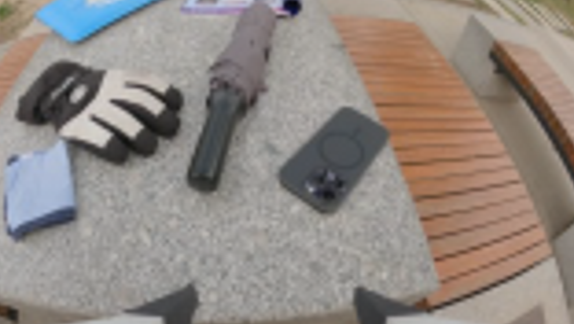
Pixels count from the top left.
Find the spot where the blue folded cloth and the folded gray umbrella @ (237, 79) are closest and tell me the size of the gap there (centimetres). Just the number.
12.3
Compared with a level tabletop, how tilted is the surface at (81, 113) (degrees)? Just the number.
12
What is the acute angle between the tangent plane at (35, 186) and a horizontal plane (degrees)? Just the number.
3
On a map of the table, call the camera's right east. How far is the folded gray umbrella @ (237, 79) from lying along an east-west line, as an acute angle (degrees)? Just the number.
80
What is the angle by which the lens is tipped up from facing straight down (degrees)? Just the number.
38
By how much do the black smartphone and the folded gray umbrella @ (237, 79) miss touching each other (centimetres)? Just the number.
5.5
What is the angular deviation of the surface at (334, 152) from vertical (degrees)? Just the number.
88
